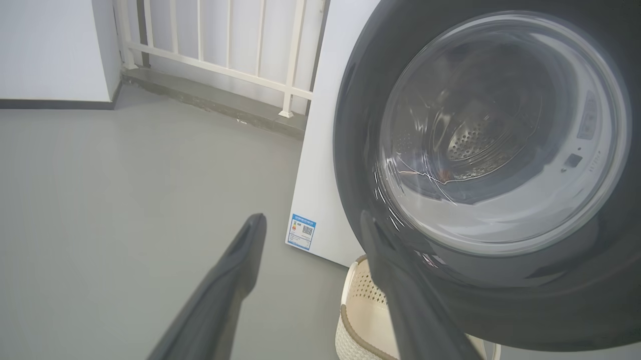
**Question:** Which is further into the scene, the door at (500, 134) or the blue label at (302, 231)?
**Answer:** the blue label

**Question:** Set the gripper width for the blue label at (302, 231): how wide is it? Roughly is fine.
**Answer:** 7 centimeters

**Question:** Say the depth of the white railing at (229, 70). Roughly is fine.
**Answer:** 123 centimeters

